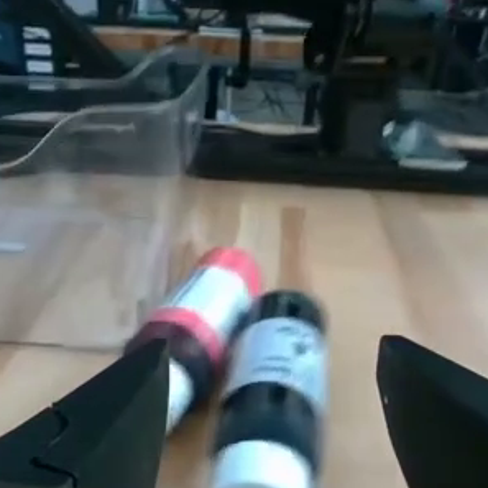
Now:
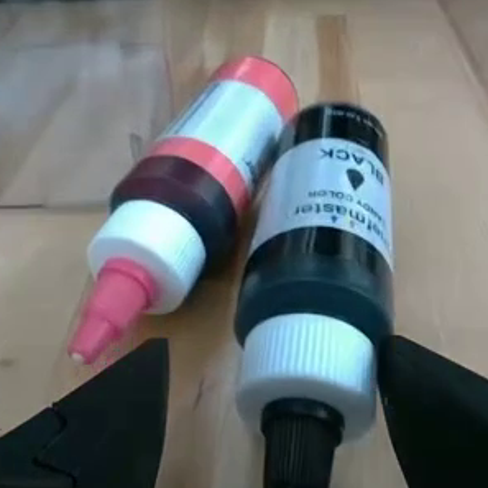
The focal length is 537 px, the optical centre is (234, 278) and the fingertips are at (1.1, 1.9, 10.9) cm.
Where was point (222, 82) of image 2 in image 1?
[209, 268]
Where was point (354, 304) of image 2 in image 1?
[294, 436]
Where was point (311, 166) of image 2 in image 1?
[269, 337]
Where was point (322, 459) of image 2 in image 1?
out of view
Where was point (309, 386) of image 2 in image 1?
out of view
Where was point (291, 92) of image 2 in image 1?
[258, 277]
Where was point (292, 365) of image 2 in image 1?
[251, 474]
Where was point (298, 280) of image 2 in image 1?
[256, 417]
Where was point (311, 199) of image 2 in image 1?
[268, 361]
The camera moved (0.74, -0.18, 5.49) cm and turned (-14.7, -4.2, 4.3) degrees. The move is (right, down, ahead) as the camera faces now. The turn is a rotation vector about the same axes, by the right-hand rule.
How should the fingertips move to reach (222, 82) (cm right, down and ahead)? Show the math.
In image 1: (209, 268)
Lens distortion: small
With the camera's turn undone = (209, 268) rotated by (14.7, 4.2, -4.3) degrees = (242, 127)
Parallax in y = 127 - 82 = 45 px
Pixels from centre = 127 - 278 = -151 px
Depth = (focal length × move down - pixels from centre × move ahead) / parallax = (537 × (-0.18) - (-151) × 5.49) / 45 = (-96.66 - (-828.99)) / 45 = 732.33 / 45 = 16.3 cm
Right of the camera = (x - centre x) × depth / focal length = (222 - 234) × 16.3 / 537 = -0.4 cm
Down from the camera = (y - centre y) × depth / focal length = (82 - 278) × 16.3 / 537 = -5.9 cm
Offset = (right, down, depth) - fingertips = (-0.4, -5.9, 16.3) - (1.1, 1.9, 10.9) = (-1.5, -7.8, 5.4) cm
Between the fingers? no
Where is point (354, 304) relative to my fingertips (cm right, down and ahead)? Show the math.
In image 1: (294, 436)
Lens distortion: small
With the camera's turn undone = (294, 436) rotated by (14.7, 4.2, -4.3) degrees = (338, 289)
Parallax in x = 338 - 354 = -16 px
Pixels from centre = 338 - 234 = 104 px
Depth = (focal length × move right - pixels from centre × move ahead) / parallax = (537 × 0.74 - 104 × 5.49) / (-16) = (397.38 - 570.96) / (-16) = -173.58 / (-16) = 10.8 cm
Right of the camera = (x - centre x) × depth / focal length = (354 - 234) × 10.8 / 537 = 2.4 cm
Down from the camera = (y - centre y) × depth / focal length = (304 - 278) × 10.8 / 537 = 0.5 cm
Offset = (right, down, depth) - fingertips = (2.4, 0.5, 10.8) - (1.1, 1.9, 10.9) = (1.3, -1.4, -0.1) cm
Between the fingers? maybe
